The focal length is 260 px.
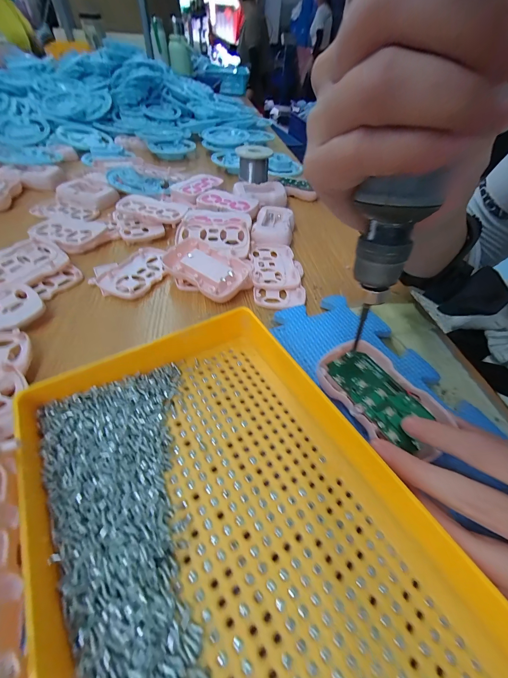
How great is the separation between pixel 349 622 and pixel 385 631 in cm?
1.4

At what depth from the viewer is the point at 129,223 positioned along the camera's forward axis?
0.351 metres

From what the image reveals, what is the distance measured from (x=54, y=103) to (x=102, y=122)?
4.07 inches

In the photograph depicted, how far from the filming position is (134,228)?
13.56 inches

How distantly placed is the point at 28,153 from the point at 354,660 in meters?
0.752

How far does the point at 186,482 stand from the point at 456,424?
0.169m

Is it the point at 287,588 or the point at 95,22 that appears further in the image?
the point at 95,22

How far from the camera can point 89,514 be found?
0.398 feet

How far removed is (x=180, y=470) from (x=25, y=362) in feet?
0.502

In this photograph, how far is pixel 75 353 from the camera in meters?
0.225

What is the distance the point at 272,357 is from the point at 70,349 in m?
0.175

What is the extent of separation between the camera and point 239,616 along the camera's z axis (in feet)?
0.363

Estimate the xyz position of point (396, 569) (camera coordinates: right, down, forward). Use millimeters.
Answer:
(67, 108, 123)

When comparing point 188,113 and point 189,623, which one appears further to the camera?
point 188,113

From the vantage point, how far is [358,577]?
12.0 cm

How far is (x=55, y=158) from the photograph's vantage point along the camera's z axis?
0.480 m

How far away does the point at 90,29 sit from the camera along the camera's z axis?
998mm

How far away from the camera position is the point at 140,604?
10.6 centimetres

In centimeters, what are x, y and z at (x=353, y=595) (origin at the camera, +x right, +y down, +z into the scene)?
(4.4, 11.4, 11.6)

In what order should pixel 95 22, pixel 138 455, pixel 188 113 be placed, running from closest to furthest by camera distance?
pixel 138 455 < pixel 188 113 < pixel 95 22

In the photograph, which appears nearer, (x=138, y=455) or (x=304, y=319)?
(x=138, y=455)

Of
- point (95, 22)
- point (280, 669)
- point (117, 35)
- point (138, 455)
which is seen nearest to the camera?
point (280, 669)

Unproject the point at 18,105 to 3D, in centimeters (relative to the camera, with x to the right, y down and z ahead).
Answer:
(-53.6, -53.2, 59.7)
